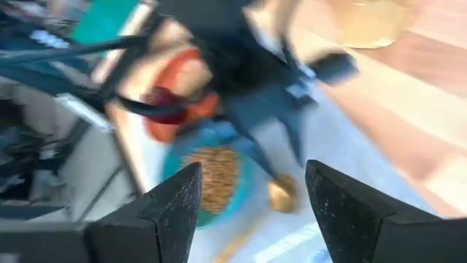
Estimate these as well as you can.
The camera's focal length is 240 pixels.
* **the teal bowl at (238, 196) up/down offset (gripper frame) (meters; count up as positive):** -0.14
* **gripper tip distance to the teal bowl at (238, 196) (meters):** 0.23
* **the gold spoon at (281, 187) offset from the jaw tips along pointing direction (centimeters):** 17
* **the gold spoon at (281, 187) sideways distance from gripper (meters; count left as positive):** -0.05
